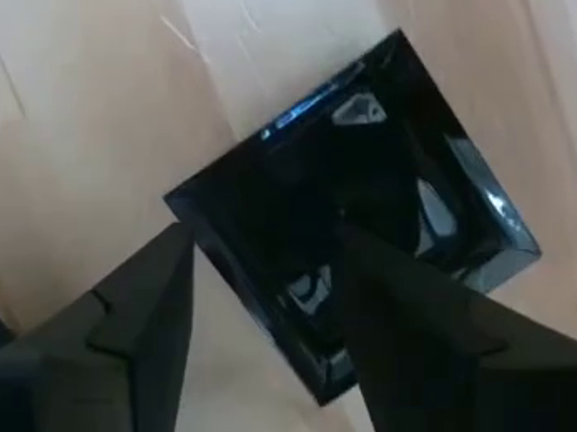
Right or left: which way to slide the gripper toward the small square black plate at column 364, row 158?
Right
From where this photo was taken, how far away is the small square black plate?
12 centimetres
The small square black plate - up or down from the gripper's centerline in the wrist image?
Up
